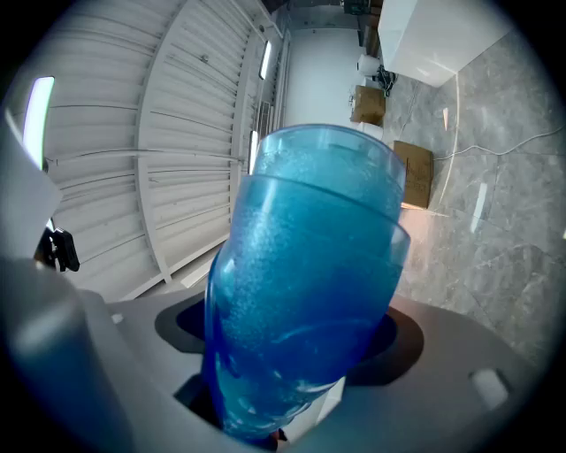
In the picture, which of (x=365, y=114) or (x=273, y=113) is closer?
(x=365, y=114)

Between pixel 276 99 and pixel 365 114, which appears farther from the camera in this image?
pixel 276 99

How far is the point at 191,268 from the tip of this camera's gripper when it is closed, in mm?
2272

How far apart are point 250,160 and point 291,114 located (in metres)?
2.10

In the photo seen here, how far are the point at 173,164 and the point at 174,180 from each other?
9.05 inches

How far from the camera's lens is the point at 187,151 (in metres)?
1.52

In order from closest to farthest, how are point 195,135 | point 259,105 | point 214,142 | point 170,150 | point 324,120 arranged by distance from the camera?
point 170,150 < point 195,135 < point 214,142 < point 259,105 < point 324,120

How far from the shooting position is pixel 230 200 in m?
2.63

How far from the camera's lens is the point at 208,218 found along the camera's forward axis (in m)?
2.21

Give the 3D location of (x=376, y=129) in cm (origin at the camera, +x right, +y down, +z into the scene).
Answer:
(195.7, -196.6, 216.0)

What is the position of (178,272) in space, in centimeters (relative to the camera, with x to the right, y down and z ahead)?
(-158.5, 74.5, 164.2)

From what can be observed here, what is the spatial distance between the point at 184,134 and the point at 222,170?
3.063ft

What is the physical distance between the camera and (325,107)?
2.85 meters

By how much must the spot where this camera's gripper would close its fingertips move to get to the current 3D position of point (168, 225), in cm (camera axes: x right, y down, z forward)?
(-159.6, -1.6, 142.2)

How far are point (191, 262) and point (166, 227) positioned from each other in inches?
27.20

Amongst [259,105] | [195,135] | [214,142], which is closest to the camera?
[195,135]

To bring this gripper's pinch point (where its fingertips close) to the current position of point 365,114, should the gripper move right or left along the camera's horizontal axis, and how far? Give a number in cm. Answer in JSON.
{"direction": "right", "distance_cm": 183.0}

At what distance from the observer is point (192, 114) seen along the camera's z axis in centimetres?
136.7

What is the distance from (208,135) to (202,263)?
6.741 feet

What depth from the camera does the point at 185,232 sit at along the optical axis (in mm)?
1810

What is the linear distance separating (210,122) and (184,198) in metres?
1.29

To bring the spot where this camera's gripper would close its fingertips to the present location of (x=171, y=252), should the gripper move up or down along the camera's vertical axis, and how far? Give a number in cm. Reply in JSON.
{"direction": "down", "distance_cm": 38.8}

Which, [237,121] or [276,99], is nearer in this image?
[237,121]

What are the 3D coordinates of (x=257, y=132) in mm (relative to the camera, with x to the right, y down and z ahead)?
(-592, -2062, 2698)

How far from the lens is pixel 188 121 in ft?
4.49

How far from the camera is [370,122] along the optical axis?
95.42 inches

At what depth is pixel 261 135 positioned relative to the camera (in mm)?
2804
